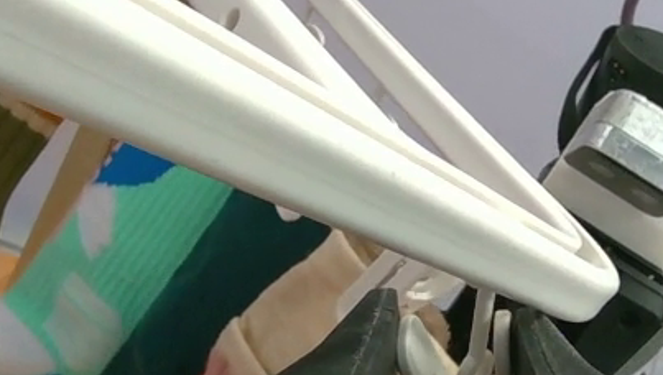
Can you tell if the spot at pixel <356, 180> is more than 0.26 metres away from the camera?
no
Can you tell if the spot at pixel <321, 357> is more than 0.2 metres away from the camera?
no
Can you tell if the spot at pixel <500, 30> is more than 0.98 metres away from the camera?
no
